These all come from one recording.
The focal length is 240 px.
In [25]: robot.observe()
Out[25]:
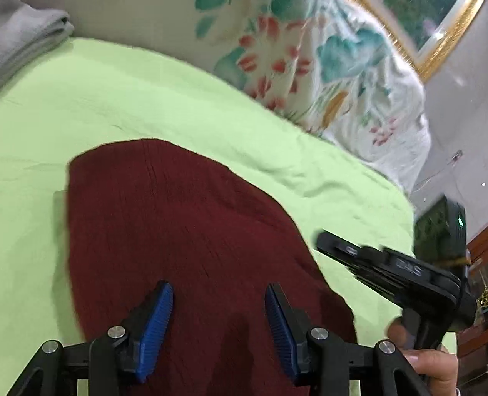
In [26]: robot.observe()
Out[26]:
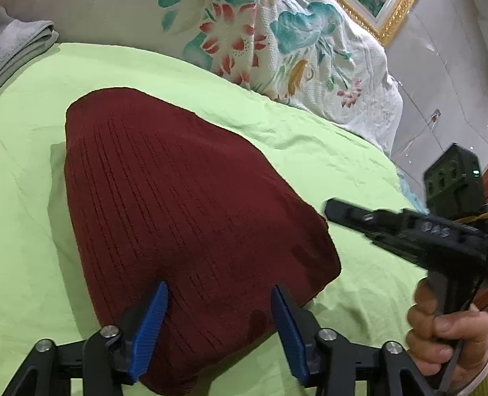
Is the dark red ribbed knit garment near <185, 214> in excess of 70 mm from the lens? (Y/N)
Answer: Y
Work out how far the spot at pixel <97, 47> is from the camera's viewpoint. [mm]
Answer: 379 mm
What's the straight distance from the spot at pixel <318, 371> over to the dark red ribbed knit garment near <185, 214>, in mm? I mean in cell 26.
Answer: 122 mm
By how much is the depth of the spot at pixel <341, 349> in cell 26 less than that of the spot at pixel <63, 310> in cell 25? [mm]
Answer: 63 mm
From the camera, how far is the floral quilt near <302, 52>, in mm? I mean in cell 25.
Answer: 461 mm
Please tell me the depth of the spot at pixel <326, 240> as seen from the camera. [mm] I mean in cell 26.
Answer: 235 mm
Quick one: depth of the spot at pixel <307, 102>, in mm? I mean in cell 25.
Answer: 562 mm
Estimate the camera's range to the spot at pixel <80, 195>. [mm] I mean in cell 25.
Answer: 162 mm
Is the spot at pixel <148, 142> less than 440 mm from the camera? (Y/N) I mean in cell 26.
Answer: Y
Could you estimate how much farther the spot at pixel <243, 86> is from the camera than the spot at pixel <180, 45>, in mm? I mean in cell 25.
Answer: 111 mm
